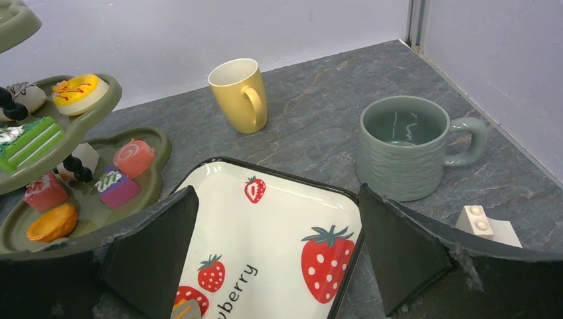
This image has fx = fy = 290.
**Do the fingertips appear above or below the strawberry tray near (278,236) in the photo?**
above

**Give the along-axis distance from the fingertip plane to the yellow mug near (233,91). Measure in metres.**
around 0.256 m

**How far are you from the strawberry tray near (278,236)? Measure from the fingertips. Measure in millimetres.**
around 199 mm

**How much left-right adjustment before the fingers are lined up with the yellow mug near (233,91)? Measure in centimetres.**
6.6 cm to the left

